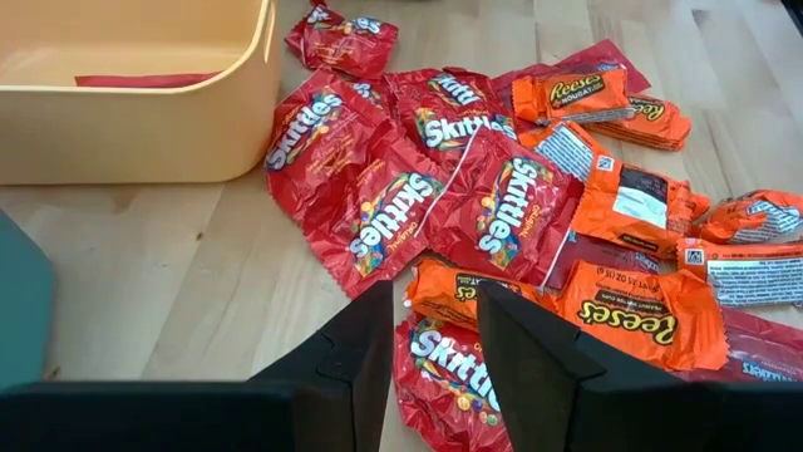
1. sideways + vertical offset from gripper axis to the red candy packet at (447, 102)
Right by 1.5 centimeters and up by 4.4 centimeters
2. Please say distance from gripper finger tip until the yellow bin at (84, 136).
About 18.2 centimeters
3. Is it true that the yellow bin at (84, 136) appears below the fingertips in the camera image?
No
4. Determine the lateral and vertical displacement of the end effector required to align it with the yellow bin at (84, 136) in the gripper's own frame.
Left by 15.5 centimeters and up by 3.3 centimeters
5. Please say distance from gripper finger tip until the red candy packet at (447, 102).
About 17.3 centimeters
